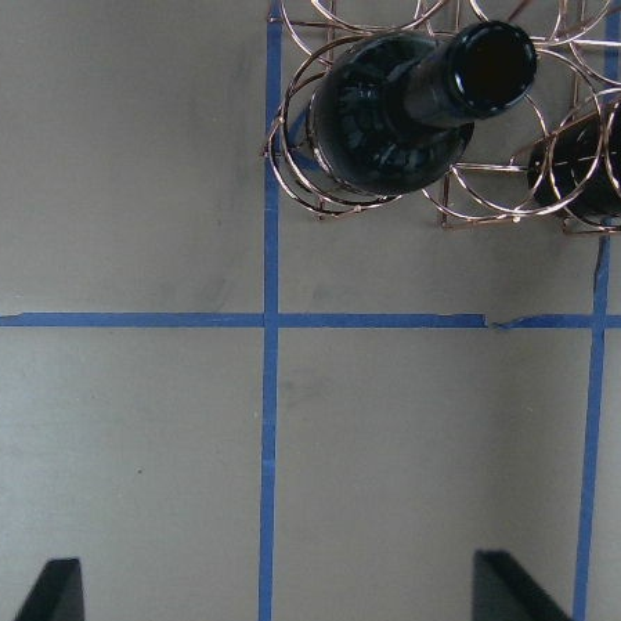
Input: I'd like to know the vertical offset, gripper frame, from my fingers' line to the bottle at pixel (393,111).
Output: 13.5 centimeters up
Input: Must the jaws be moved left so they line up with the bottle at pixel (393,111)?
Output: no
Input: How far should the end effector advance along its axis to be level with the bottle at pixel (393,111)?
Output: about 10.0 centimeters
